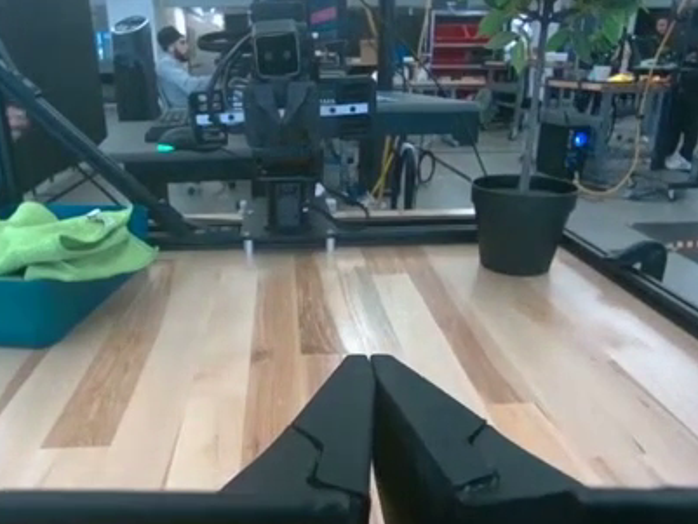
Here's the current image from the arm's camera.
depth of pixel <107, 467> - 34.0 centimeters
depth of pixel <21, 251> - 46.1 centimeters
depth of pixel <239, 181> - 111.2 centimeters
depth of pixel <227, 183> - 111.7 centimeters
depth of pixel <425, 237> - 77.6 centimeters
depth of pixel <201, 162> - 105.6 centimeters
